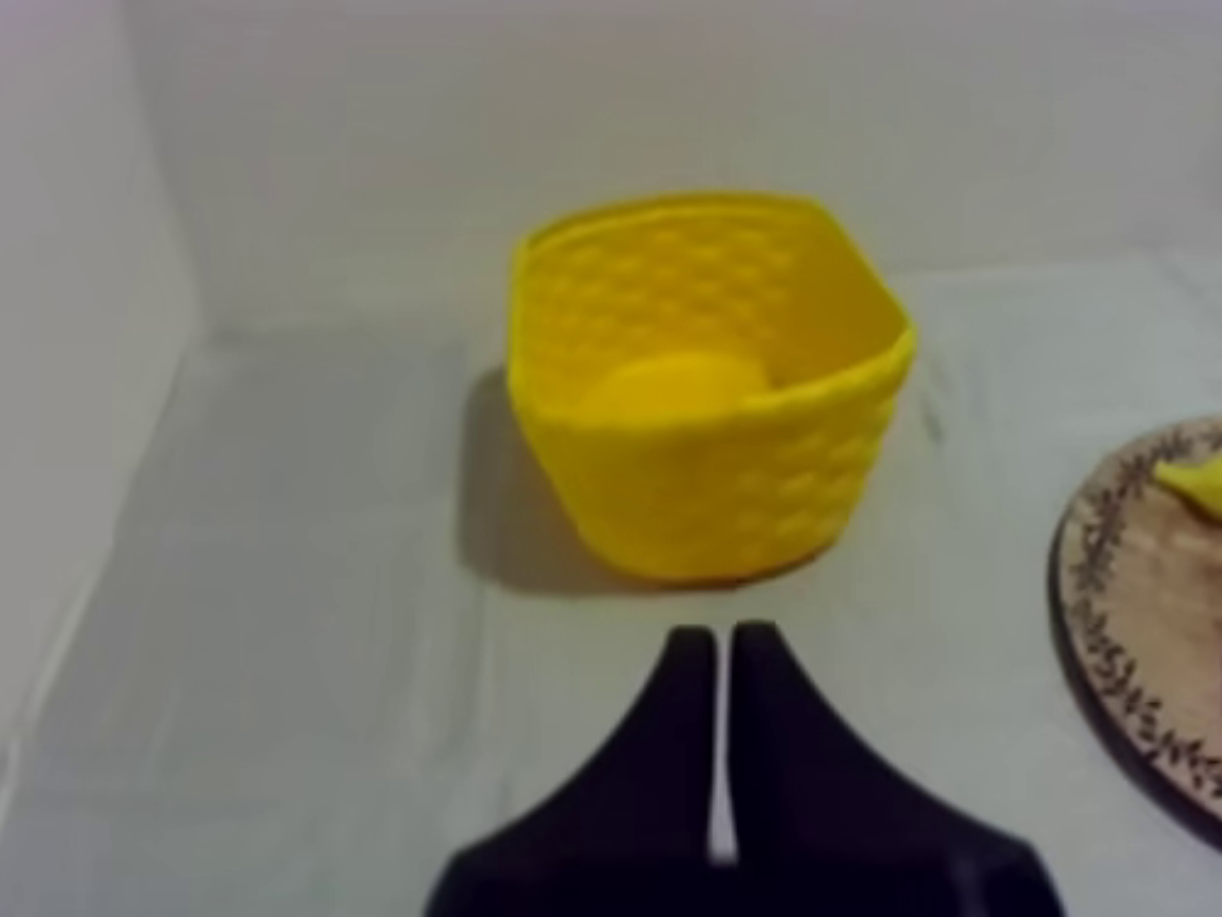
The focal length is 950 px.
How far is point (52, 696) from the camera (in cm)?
42.1
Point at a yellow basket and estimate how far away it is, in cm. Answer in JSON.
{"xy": [706, 306], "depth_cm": 60.7}
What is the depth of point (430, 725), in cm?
40.8
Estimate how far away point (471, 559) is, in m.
0.49
